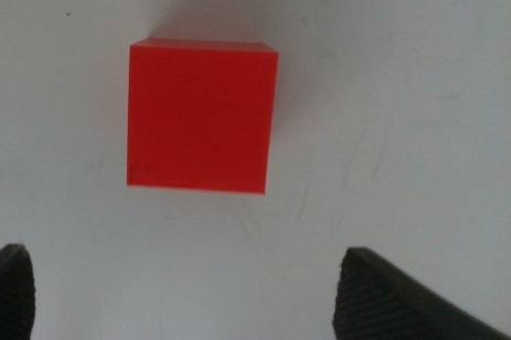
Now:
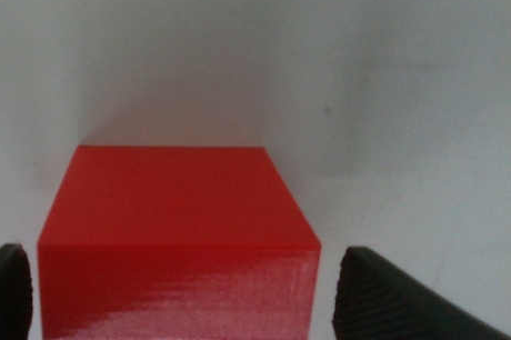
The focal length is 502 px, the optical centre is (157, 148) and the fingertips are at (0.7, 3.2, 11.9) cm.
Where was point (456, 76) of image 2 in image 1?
out of view
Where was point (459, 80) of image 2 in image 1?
[388, 2]
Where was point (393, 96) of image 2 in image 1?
[346, 11]
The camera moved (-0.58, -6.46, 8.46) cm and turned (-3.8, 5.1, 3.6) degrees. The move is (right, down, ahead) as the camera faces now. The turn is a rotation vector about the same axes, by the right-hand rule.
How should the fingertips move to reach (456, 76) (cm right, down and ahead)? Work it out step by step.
Same point in image 1: out of view, so can't triangulate
Estimated depth: about 13.4 cm
Right of the camera = (x - centre x) * depth / focal length = (456 - 157) * 13.4 / 502 = 8.0 cm
Down from the camera = (y - centre y) * depth / focal length = (76 - 148) * 13.4 / 502 = -1.9 cm
From the fingertips = (right, down, depth) - fingertips = (8.0, -1.9, 13.4) - (0.7, 3.2, 11.9) = (7.3, -5.1, 1.5) cm
Between the fingers? no
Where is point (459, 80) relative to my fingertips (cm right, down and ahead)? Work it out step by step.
Same point in image 1: (388, 2)
Lens distortion: small
With the camera's turn undone = (388, 2) rotated by (3.8, -5.1, -3.6) degrees = (330, -42)
Disparity in x = 330 - 459 = -129 px
Pixels from centre = 330 - 157 = 173 px
Depth = (focal length * move right - pixels from centre * move ahead) / disparity = (502 * (-0.58) - 173 * 8.46) / (-129) = (-291.16 - 1463.58) / (-129) = -1754.74 / (-129) = 13.6 cm
Right of the camera = (x - centre x) * depth / focal length = (459 - 157) * 13.6 / 502 = 8.2 cm
Down from the camera = (y - centre y) * depth / focal length = (80 - 148) * 13.6 / 502 = -1.8 cm
From the fingertips = (right, down, depth) - fingertips = (8.2, -1.8, 13.6) - (0.7, 3.2, 11.9) = (7.5, -5.0, 1.7) cm
Between the fingers? no
